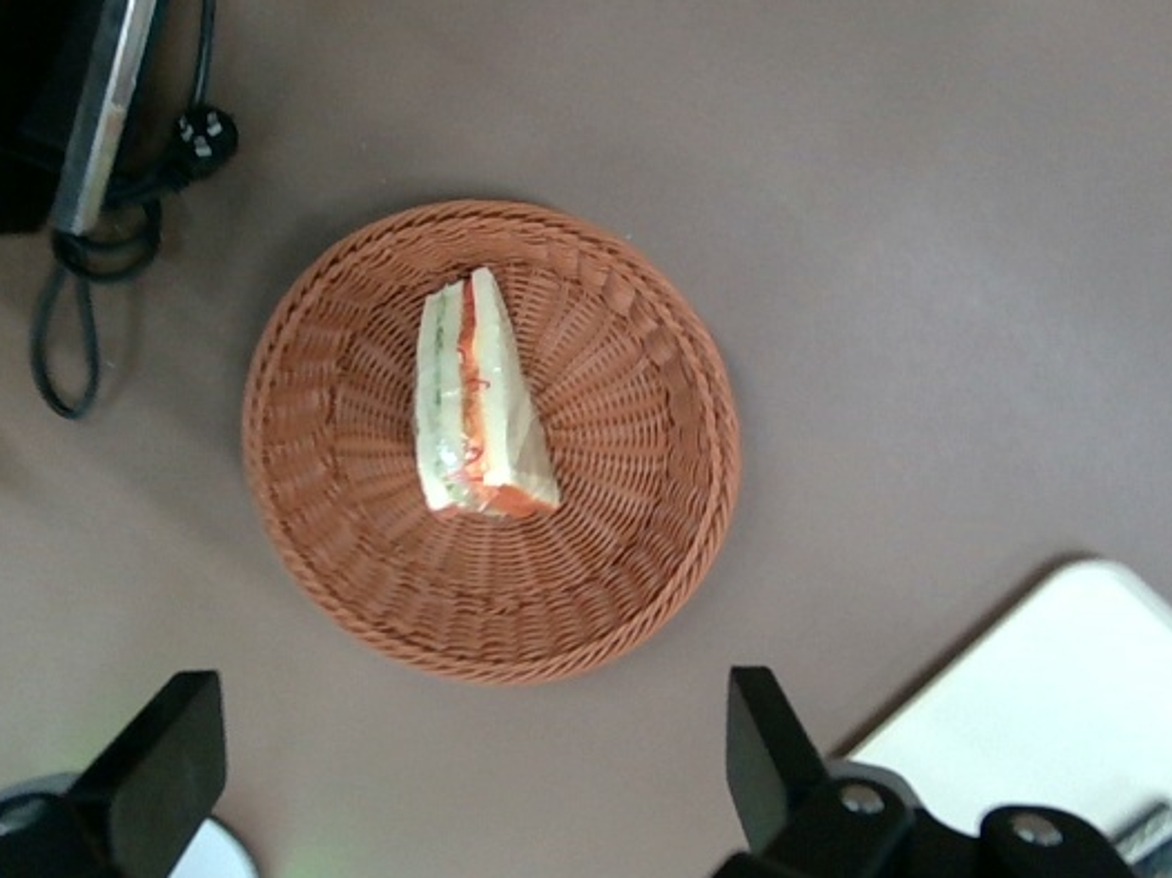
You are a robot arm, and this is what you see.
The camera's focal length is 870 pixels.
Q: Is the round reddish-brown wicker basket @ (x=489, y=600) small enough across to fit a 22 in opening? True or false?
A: True
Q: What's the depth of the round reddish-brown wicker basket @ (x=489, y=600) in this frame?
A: Around 0.577 m
